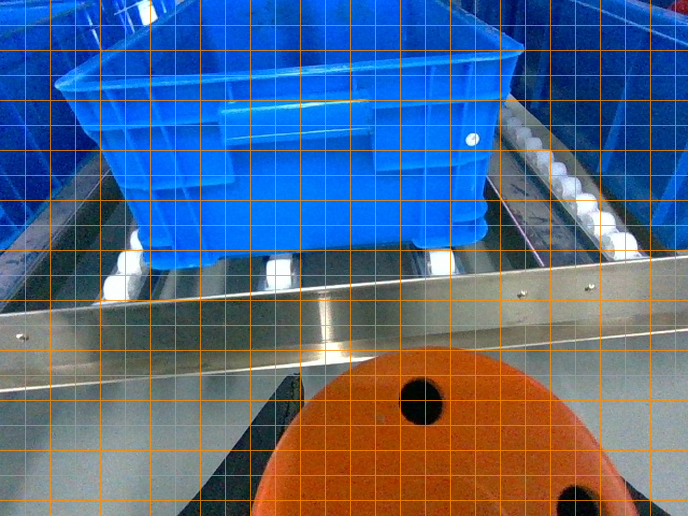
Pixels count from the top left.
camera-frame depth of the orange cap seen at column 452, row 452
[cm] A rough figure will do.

7 cm

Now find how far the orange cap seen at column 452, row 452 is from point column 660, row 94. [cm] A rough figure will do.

44 cm

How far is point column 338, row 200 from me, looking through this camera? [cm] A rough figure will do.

36 cm

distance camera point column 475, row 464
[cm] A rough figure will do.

6 cm

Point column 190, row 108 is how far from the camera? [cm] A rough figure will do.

30 cm

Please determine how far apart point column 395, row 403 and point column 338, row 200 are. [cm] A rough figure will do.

30 cm

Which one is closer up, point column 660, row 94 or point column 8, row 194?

point column 660, row 94

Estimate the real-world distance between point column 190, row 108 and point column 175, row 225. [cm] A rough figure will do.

11 cm

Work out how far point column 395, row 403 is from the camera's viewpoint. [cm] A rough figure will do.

7 cm

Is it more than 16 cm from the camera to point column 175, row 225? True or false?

true

